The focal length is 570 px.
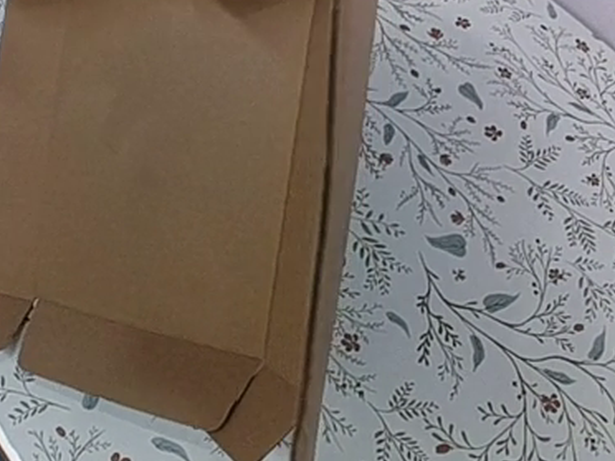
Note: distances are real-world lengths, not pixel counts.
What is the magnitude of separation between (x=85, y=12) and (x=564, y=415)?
453mm

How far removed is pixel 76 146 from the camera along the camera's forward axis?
14.01 inches

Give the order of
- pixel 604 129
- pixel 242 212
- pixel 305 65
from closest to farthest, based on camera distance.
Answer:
1. pixel 305 65
2. pixel 242 212
3. pixel 604 129

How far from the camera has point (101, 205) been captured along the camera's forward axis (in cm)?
35.9

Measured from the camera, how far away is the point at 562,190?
474 millimetres

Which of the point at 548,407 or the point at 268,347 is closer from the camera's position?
the point at 268,347

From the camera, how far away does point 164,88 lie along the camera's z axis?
33.7 centimetres

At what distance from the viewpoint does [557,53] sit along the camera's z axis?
550 millimetres

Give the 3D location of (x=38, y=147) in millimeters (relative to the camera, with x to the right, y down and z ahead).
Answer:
(-186, -56, 358)

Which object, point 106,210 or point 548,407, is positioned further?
point 548,407

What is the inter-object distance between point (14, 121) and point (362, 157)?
27.7cm

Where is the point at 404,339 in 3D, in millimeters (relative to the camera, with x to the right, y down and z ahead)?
(71, 80, 406)

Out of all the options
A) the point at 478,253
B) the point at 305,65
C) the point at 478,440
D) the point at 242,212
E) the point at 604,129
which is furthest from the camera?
the point at 604,129

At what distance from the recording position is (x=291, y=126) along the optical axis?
32.1 centimetres

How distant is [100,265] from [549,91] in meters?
0.448

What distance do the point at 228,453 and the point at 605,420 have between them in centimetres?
29.0

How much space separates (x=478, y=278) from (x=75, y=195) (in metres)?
0.307

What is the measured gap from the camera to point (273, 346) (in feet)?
1.120

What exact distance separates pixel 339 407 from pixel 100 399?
0.551ft

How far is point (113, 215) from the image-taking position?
0.358 metres

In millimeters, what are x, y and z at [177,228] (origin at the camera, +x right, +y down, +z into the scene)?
(-82, -1, 350)

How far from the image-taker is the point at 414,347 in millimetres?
404

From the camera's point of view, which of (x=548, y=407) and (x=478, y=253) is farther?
(x=478, y=253)
